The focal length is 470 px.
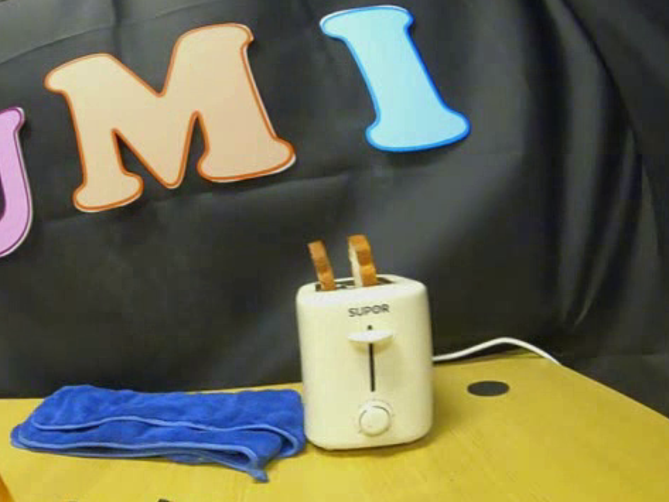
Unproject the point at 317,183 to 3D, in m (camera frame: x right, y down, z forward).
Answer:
(-0.022, -0.121, 0.726)

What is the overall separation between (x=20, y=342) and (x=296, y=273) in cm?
53.6

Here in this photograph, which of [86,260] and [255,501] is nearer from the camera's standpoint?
[255,501]

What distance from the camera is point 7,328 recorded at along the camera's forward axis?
0.67 metres

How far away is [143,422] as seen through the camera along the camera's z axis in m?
0.42

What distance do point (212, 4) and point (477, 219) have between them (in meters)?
0.63

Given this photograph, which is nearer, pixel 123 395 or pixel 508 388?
pixel 123 395

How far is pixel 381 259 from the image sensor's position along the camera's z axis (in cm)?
70.3

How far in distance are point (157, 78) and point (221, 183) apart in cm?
25.6

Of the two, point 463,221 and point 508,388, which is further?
point 463,221

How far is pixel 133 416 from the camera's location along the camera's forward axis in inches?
16.86

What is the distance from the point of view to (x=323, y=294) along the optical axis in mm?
426

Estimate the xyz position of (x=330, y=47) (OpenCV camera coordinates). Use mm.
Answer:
(32, -404, 746)

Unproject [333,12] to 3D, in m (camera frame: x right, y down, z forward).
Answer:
(0.054, -0.497, 0.752)

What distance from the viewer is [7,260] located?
26.75 inches

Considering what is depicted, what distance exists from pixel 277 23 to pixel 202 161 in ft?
1.12

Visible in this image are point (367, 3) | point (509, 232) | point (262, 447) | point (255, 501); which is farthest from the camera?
point (367, 3)

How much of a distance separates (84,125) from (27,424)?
0.59 metres

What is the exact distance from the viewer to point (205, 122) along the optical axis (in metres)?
0.72

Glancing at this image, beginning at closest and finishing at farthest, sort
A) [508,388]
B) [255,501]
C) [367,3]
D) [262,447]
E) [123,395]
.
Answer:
1. [255,501]
2. [262,447]
3. [123,395]
4. [508,388]
5. [367,3]

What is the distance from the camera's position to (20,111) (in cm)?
69.1

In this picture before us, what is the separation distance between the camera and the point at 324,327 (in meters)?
0.41

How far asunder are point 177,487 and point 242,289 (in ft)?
1.39
